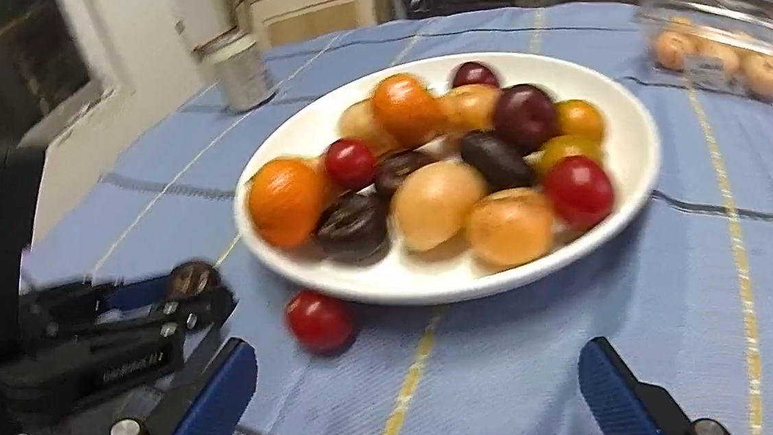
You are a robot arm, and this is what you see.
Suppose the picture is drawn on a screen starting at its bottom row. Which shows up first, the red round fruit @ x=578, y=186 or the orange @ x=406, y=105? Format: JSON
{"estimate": "the red round fruit"}
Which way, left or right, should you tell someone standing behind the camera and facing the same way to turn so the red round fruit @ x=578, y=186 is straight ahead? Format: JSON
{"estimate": "right"}
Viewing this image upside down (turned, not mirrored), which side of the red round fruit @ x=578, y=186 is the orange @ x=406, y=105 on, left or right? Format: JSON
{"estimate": "right"}
